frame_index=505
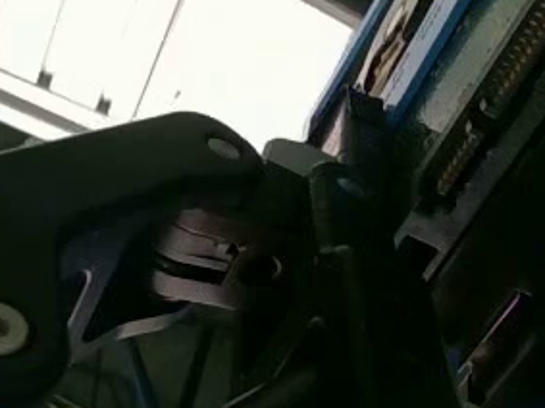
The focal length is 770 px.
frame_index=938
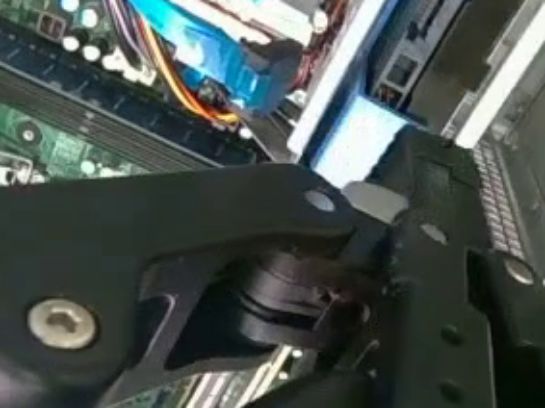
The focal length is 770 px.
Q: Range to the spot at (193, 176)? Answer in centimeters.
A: 10.4 centimeters
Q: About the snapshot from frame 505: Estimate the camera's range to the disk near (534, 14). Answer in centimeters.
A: 10.9 centimeters
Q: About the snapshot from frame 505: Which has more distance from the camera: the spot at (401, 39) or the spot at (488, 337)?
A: the spot at (401, 39)
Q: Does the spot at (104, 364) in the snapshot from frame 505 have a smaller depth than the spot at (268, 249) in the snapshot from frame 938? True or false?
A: false
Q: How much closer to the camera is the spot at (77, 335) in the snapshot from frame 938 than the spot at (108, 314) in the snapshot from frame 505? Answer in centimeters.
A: 3.1 centimeters
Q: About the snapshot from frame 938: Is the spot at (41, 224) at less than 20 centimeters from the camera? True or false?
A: true
